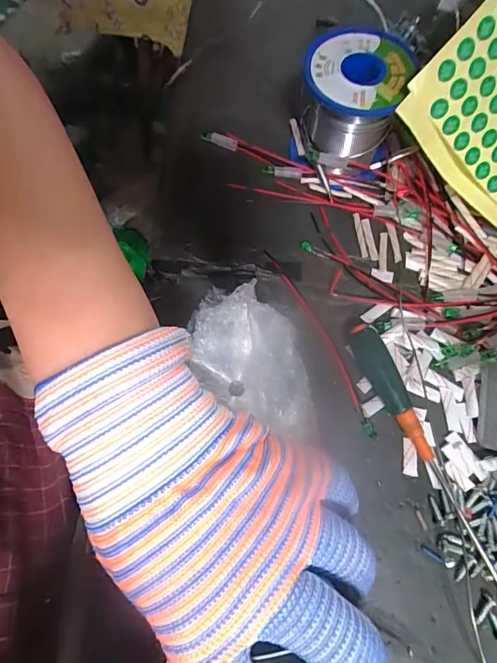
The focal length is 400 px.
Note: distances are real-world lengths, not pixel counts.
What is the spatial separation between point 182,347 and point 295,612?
100 mm

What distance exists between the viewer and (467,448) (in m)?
0.213

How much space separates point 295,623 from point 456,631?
11.0 cm

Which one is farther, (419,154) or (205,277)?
(419,154)

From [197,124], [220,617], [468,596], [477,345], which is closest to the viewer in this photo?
[220,617]

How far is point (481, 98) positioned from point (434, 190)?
5.8 centimetres

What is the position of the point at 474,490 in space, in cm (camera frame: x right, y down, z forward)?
(11.6, 8.2, 20.8)

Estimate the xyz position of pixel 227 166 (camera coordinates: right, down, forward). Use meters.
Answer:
(-0.015, -0.116, 0.286)

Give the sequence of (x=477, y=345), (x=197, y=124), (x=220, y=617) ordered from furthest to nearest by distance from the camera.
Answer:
(x=197, y=124) > (x=477, y=345) > (x=220, y=617)

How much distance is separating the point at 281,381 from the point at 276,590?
8.8 centimetres

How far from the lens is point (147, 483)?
13.9 cm

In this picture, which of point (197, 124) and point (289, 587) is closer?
point (289, 587)

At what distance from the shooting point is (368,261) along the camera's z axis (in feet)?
0.846

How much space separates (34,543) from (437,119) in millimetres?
360

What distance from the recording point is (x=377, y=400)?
223 millimetres

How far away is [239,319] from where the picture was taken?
189mm

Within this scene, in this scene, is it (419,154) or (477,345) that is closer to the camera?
(477,345)

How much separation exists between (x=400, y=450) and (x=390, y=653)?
0.090m

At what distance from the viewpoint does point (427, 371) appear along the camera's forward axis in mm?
229

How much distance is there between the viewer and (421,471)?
0.211 m

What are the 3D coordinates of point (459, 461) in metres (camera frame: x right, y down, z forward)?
(0.110, 0.068, 0.211)

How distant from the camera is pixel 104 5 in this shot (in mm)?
822

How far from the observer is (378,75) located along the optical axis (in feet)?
0.756
